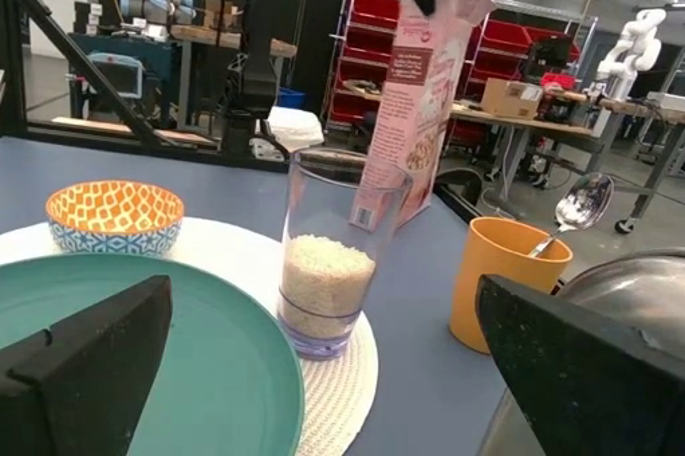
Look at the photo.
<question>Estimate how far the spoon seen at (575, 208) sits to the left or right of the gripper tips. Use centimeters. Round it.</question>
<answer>right by 23</answer>
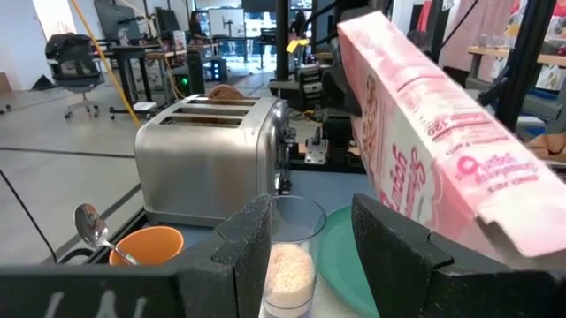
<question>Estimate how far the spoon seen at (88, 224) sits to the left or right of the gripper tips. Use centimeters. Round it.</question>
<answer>left by 22</answer>
